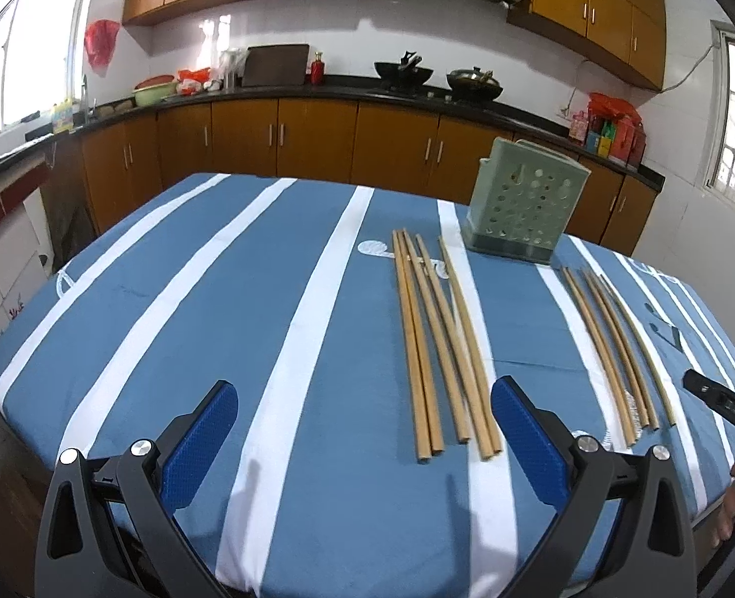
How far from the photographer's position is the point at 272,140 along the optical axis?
1293 millimetres

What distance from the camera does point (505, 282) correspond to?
0.31 meters

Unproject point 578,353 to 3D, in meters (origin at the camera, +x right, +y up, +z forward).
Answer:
(0.201, -0.052, 0.238)

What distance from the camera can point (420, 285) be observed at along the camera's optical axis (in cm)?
28.3

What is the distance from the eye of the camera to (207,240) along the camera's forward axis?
30.6 cm

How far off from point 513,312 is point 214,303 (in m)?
0.27

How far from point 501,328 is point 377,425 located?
14.7 centimetres

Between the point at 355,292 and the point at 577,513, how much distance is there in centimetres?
23.8

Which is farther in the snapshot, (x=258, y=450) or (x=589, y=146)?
(x=589, y=146)

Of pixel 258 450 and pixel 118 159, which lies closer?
pixel 258 450

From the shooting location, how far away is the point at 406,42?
1.35 meters

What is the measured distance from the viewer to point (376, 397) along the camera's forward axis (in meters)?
0.19

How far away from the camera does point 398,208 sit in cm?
42.7

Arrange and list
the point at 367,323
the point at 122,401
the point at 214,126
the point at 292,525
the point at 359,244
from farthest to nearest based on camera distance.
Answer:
the point at 214,126
the point at 359,244
the point at 367,323
the point at 122,401
the point at 292,525

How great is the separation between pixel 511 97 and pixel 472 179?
81.6 centimetres

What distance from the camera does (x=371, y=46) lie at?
137.7 cm

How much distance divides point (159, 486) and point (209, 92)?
6.696ft

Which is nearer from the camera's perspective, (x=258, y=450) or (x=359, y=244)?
(x=258, y=450)

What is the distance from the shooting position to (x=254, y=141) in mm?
1295

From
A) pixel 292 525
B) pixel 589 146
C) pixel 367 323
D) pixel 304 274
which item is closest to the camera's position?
pixel 292 525

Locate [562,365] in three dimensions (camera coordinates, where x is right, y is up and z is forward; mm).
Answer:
(170, -59, 224)

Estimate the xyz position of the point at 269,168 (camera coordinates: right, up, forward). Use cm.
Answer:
(-49.7, 65.8, 138.9)

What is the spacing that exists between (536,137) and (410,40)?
0.96 m
